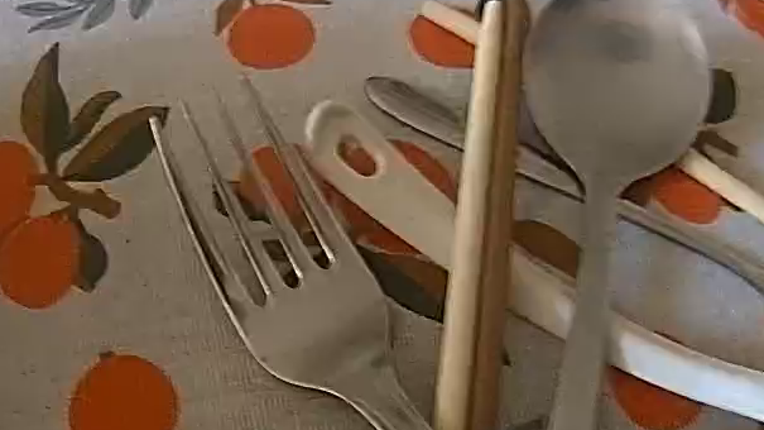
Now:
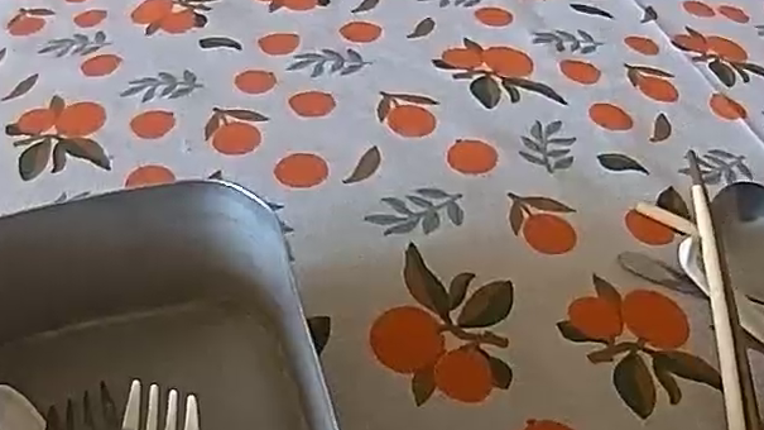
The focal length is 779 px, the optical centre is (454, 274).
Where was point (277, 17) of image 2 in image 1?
out of view
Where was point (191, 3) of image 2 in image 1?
out of view
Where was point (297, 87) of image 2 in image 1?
out of view
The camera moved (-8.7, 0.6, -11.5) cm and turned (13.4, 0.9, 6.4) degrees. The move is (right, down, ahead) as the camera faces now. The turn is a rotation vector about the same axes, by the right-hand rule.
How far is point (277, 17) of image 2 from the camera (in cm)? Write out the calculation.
Same point in image 1: out of view, so can't triangulate
Estimated depth ~ 38.5 cm
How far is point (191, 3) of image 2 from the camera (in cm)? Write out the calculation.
Same point in image 1: out of view, so can't triangulate
Estimated depth ~ 38.7 cm
